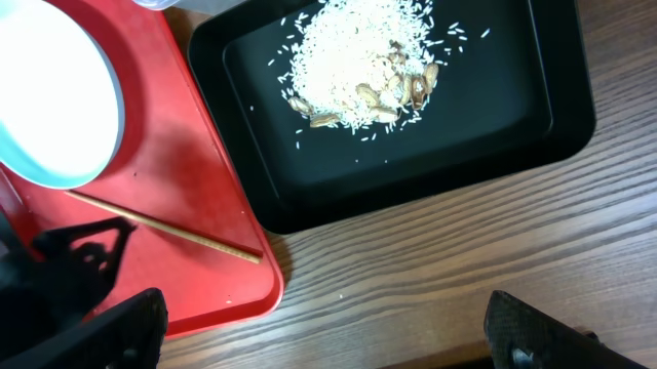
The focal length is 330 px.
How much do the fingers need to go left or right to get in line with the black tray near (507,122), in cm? 14.8 centimeters to the right or so.
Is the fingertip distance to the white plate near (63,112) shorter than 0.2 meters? no
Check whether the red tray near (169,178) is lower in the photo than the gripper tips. No.
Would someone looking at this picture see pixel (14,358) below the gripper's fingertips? Yes.
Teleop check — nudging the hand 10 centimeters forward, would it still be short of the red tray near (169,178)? yes
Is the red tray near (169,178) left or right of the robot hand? Left.
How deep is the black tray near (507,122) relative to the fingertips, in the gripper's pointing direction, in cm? I'd say 19.8 centimeters.
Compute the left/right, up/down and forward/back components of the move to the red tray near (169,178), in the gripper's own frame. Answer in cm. It's 16.4 centimeters to the left, 6.8 centimeters down and 24.4 centimeters forward.
